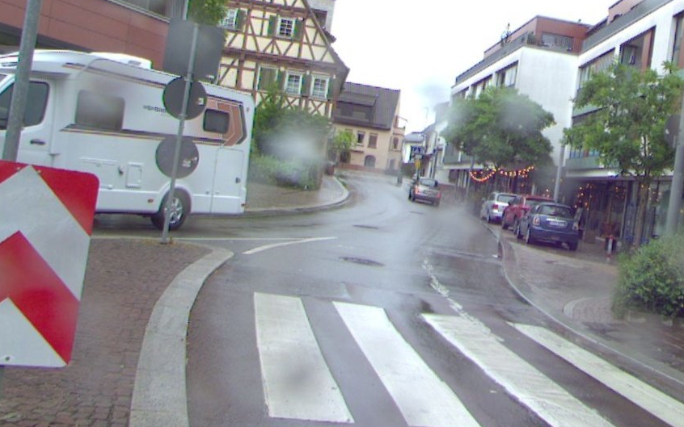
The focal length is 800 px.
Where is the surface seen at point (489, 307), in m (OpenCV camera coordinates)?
(1.98, 1.22, 10.60)

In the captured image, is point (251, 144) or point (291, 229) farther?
point (291, 229)

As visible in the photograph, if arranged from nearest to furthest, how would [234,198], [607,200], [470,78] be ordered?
[234,198] → [607,200] → [470,78]

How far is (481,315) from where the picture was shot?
32.3 ft

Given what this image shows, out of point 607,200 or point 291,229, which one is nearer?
point 291,229

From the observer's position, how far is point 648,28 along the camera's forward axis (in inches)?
1279

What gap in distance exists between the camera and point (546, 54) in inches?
1754

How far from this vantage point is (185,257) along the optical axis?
11.0m

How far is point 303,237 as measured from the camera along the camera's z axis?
56.5 ft

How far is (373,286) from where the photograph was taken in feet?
36.2

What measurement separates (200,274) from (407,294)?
2.78m

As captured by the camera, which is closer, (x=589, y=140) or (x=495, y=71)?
(x=589, y=140)

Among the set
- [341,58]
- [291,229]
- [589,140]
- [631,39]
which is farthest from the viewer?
[341,58]

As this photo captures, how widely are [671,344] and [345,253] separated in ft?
23.0

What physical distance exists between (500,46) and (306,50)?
20441 millimetres

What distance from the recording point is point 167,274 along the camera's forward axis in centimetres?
942

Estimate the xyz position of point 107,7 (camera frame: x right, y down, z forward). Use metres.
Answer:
(-5.41, -4.72, 19.97)

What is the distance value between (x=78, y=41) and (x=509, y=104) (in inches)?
939

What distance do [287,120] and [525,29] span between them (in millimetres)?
18310

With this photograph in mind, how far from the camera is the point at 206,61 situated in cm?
1181

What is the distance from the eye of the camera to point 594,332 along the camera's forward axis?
9534 millimetres

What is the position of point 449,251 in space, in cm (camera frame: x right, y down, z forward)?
(258, 89, 1909)

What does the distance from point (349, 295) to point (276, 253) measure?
3.51 meters
